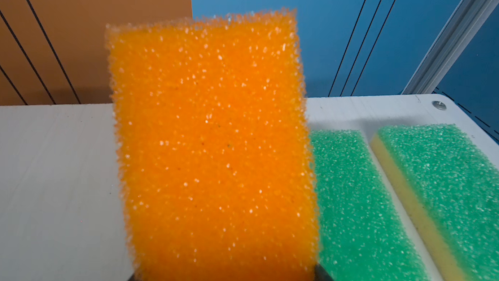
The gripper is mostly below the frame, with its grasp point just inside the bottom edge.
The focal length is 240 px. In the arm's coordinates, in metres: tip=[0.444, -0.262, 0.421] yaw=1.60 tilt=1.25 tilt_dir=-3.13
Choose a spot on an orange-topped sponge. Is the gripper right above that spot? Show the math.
Orange-topped sponge: pixel (211, 148)
Where the gripper would land: (228, 276)
Offset right in the picture ~ -0.008 m
Offset up in the picture ~ 0.025 m
Picture right, in the arm's axes = (cos(yaw), sin(yaw)) = (cos(1.60), sin(1.60)) = (-0.029, 1.000)
Picture up, in the arm's axes = (-sin(yaw), cos(yaw)) = (-1.000, -0.029)
Move = offset right * picture right + offset up * picture up = -0.008 * (-0.029, 1.000) + 0.025 * (-1.000, -0.029) = (-0.025, -0.009) m
Target = tip + move = (0.444, -0.262) + (-0.025, -0.009) = (0.419, -0.271) m
Distance to move = sqrt((-0.025)**2 + (-0.009)**2) = 0.027 m
Lined up (within 0.02 m)? 0.027 >= 0.02, so no
